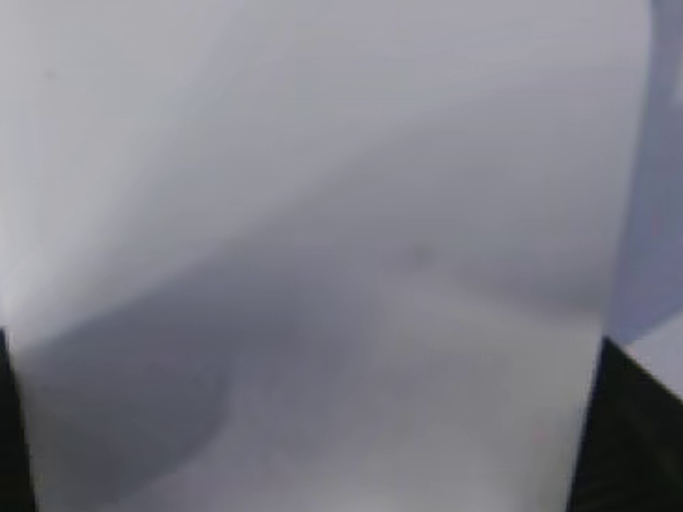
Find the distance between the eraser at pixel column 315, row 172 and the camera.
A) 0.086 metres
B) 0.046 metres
A
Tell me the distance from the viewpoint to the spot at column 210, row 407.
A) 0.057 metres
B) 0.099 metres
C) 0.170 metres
B
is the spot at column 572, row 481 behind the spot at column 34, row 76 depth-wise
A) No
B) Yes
B
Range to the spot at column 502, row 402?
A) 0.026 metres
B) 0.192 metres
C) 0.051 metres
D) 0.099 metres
D
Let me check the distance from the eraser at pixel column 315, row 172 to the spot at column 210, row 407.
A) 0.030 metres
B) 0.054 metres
A
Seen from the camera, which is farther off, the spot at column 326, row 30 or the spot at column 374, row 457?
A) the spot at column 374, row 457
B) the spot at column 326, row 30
A
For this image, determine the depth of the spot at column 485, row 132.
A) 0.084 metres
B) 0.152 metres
A
